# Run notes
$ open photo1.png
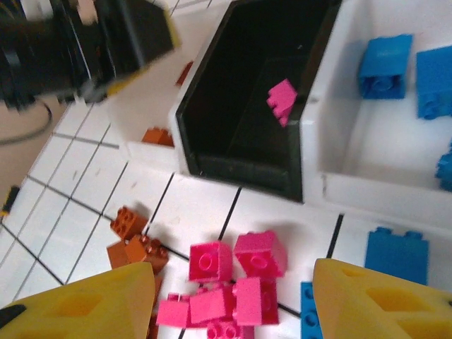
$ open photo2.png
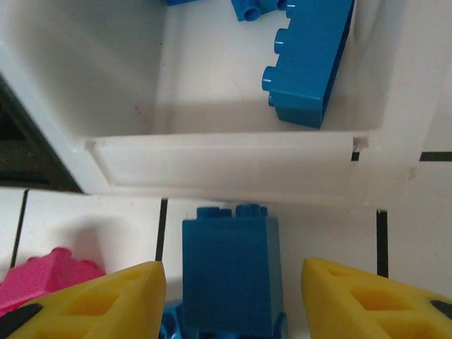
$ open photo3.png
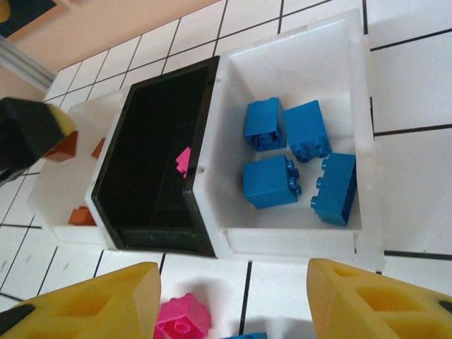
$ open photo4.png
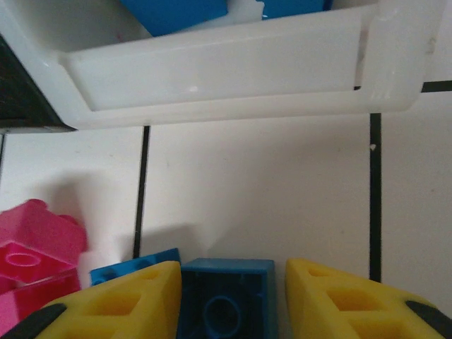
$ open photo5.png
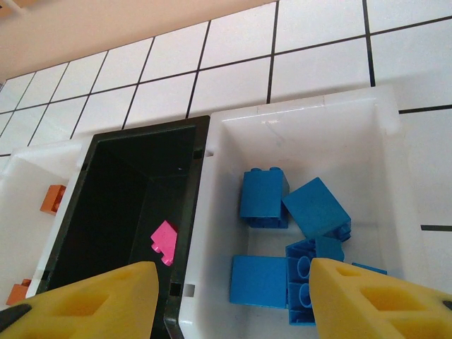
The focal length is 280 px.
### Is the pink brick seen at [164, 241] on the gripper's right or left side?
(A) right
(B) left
B

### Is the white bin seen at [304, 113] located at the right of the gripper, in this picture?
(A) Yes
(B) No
A

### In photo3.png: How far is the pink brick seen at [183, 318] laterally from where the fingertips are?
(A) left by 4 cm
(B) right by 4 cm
A

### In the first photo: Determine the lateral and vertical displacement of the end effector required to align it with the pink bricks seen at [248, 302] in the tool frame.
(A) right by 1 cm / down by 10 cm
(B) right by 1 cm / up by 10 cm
A

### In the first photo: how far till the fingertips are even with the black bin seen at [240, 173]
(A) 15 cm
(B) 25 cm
A

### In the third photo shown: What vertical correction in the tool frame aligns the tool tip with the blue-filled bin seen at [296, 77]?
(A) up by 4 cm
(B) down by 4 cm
A

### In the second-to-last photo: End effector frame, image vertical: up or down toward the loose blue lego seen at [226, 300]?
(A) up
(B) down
B

